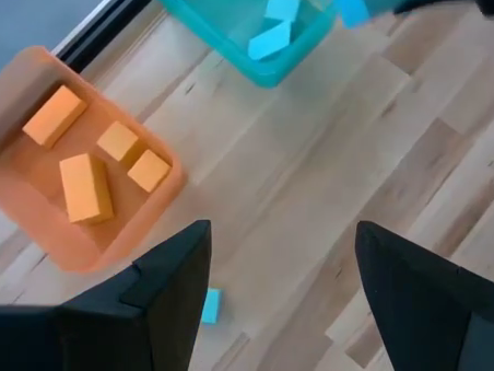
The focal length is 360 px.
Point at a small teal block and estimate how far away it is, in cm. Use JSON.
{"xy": [214, 304], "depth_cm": 31.2}
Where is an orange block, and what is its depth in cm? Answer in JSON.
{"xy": [61, 108], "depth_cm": 35.4}
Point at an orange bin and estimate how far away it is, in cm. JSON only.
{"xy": [6, 163], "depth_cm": 36.0}
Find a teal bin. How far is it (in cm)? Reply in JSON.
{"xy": [216, 4], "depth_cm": 38.2}
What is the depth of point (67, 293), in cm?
33.5
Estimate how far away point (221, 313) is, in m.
0.322
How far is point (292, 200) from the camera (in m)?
0.337
